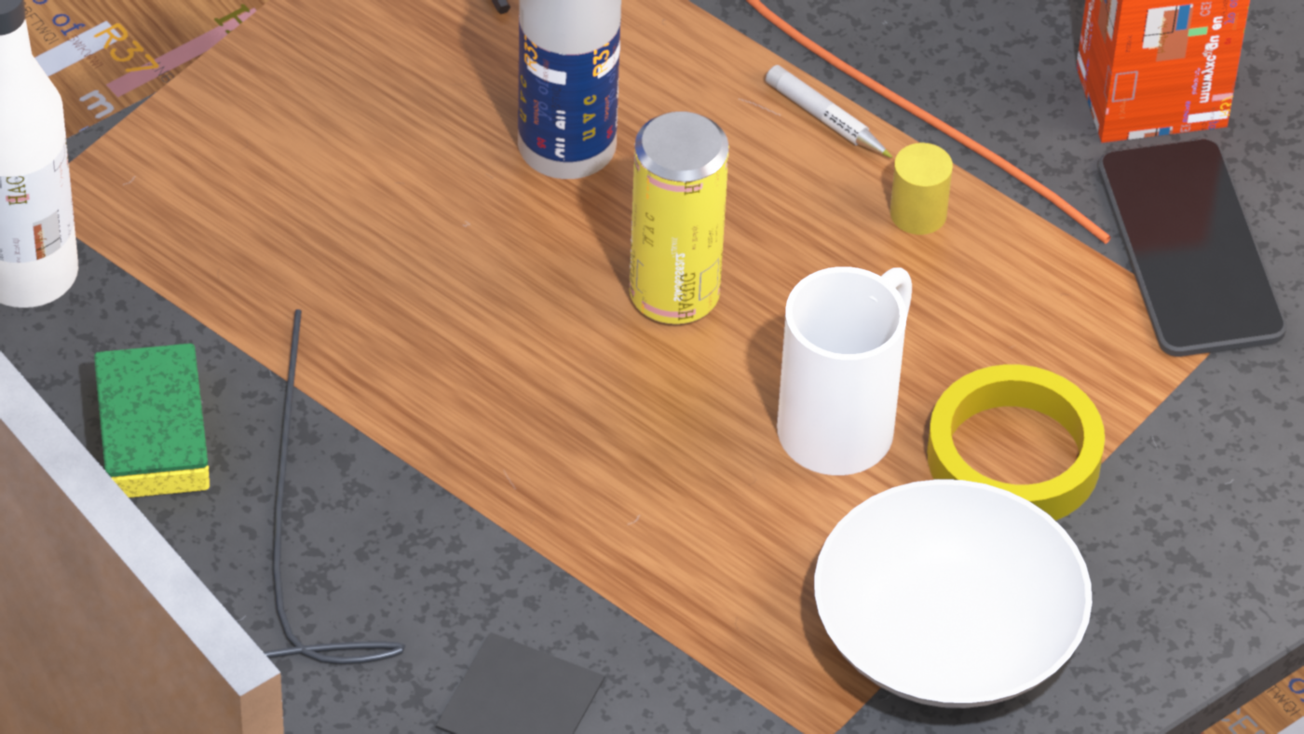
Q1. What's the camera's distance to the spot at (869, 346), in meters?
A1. 2.74 metres.

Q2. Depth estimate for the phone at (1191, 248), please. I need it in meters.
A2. 2.84 metres.

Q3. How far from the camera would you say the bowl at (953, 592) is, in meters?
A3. 2.68 metres.

